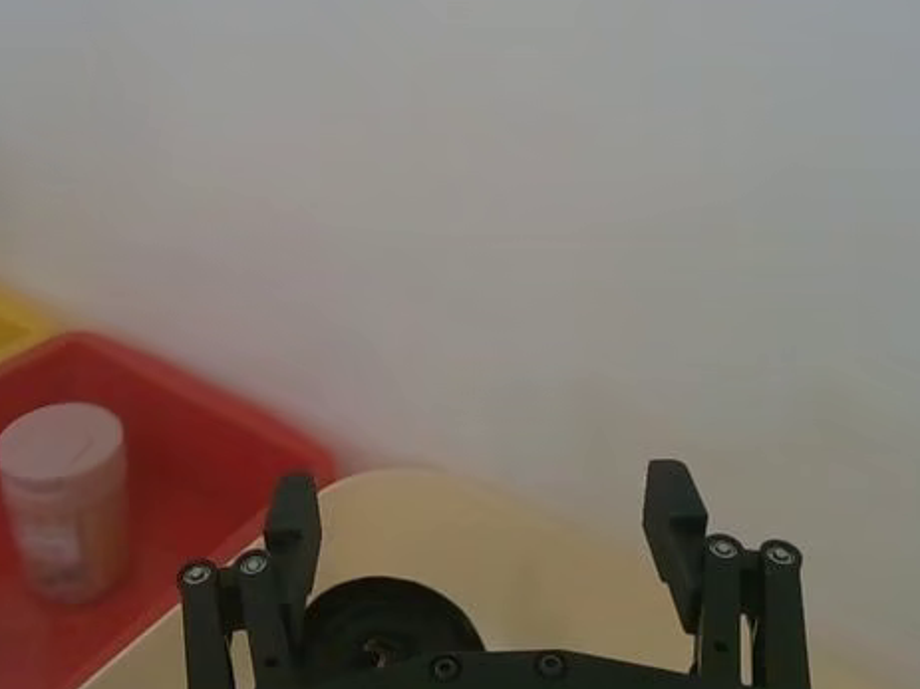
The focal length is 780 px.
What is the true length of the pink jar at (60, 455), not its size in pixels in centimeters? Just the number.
8.7
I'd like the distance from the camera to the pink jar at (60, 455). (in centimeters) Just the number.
31.7
